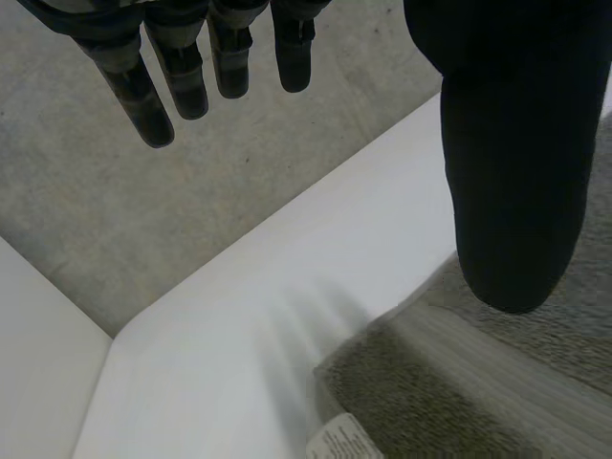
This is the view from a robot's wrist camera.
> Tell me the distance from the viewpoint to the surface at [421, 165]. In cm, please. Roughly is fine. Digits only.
49
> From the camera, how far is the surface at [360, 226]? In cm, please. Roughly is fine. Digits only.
45
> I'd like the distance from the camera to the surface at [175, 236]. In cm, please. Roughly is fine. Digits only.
63
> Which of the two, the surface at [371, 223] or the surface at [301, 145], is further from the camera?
surface at [301, 145]
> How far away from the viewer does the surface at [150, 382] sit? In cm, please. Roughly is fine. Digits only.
43
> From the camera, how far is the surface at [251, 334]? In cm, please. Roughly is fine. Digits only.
40
